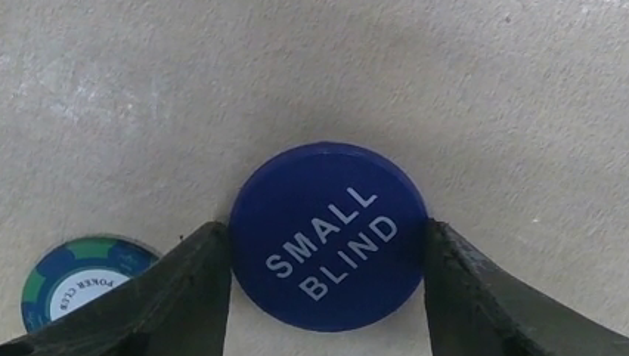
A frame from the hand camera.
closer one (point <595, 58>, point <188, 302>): point <188, 302>
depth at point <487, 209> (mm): 150
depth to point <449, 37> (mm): 135
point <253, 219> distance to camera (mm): 148
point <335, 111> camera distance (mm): 142
